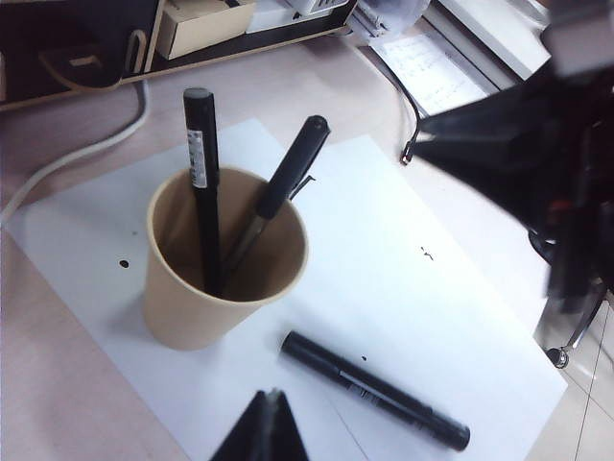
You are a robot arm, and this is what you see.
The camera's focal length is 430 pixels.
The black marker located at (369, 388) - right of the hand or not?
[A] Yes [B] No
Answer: [A]
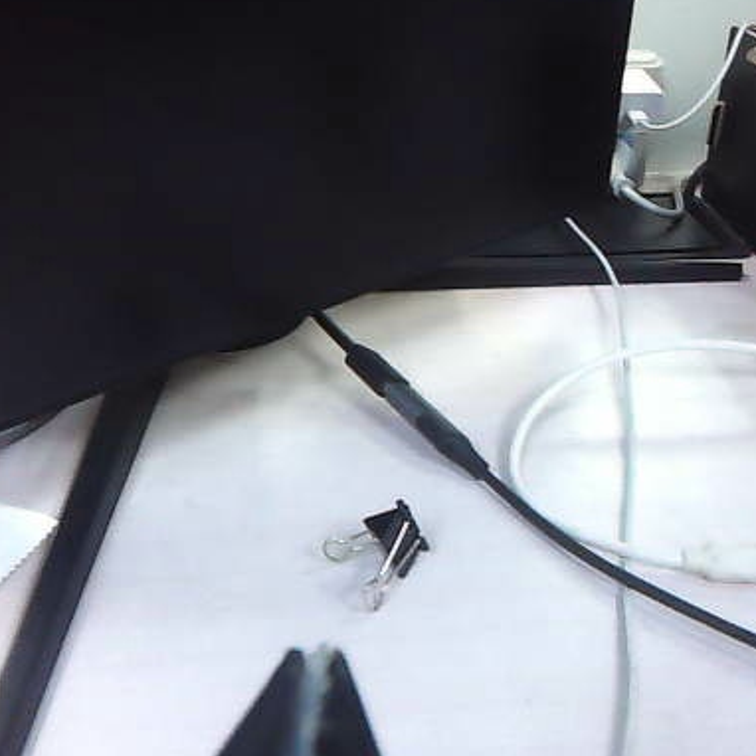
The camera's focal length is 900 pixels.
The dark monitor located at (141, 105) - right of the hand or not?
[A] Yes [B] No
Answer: [B]
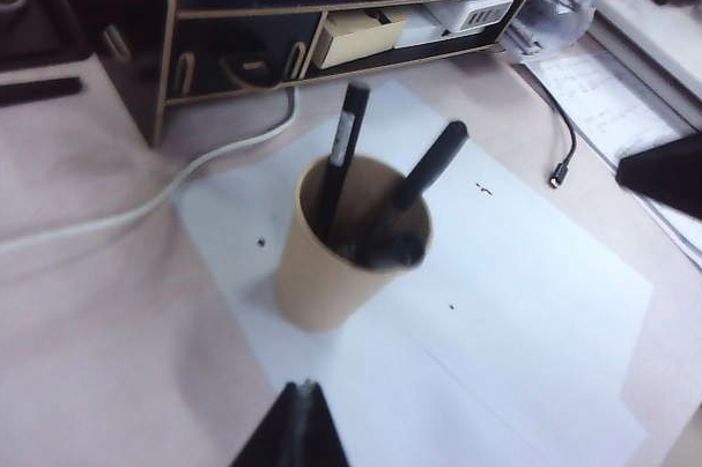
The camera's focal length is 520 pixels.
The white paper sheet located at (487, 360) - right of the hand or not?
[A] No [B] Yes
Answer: [B]
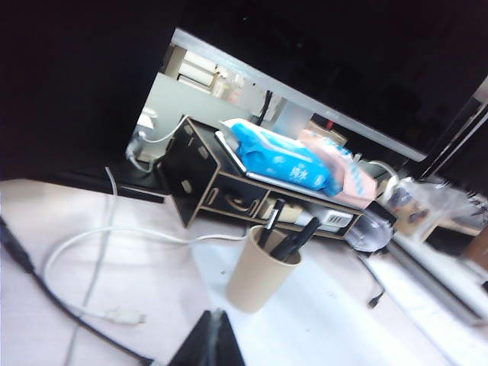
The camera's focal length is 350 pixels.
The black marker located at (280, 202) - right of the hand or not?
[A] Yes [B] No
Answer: [A]
